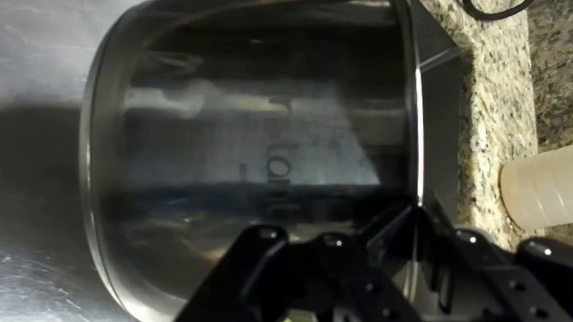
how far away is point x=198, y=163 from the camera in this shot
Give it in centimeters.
15.2cm from the camera.
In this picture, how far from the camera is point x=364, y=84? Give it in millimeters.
Its depth is about 149mm.
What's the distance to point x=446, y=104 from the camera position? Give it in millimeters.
401mm or so.
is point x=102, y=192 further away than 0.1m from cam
Yes
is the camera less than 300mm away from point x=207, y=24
Yes
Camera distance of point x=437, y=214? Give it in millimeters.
It's about 145mm away.
